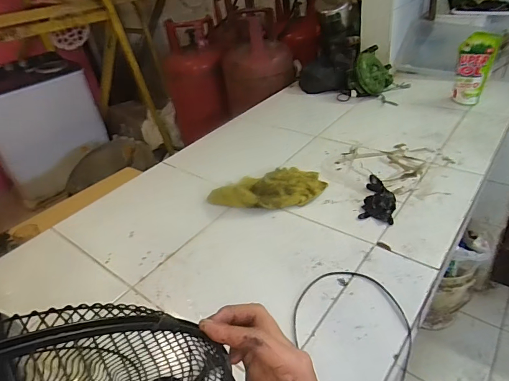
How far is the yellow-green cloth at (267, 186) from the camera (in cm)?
102.7
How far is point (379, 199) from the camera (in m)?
0.936
